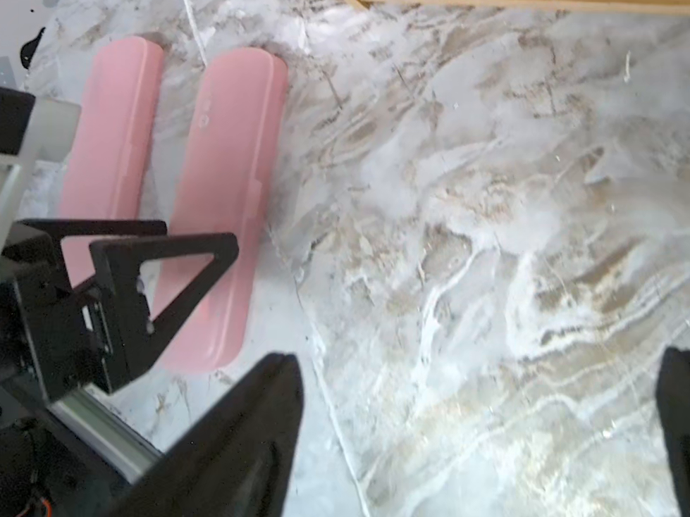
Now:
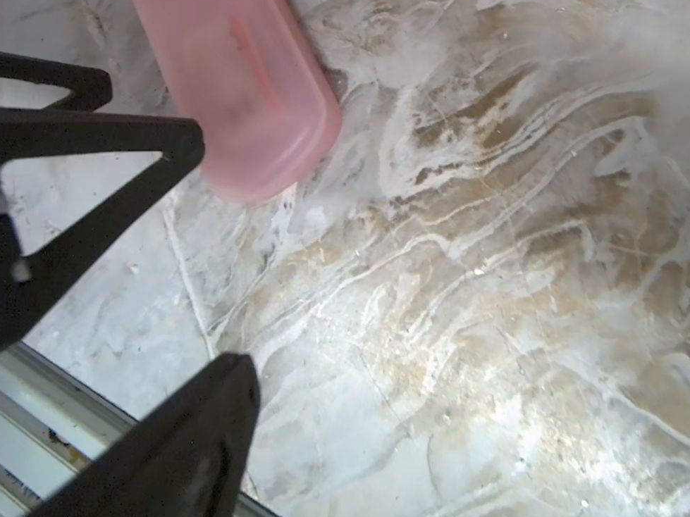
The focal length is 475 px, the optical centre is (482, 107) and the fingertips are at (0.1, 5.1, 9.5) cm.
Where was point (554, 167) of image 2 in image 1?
[670, 335]
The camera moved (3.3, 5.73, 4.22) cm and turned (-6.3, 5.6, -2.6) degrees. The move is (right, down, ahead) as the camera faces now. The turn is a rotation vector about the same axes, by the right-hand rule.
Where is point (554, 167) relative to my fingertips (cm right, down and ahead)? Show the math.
Same point in image 1: (670, 335)
Lens distortion: small, but non-square pixels can throw off triangulation
Depth by eye: about 21.3 cm
Right of the camera: about 3.2 cm
Down from the camera: about 2.5 cm
From the fingertips = (right, down, depth) - fingertips = (3.2, 2.5, 21.3) - (0.1, 5.1, 9.5) = (3.1, -2.6, 11.8) cm
Would closing now pinch that exact spot? no
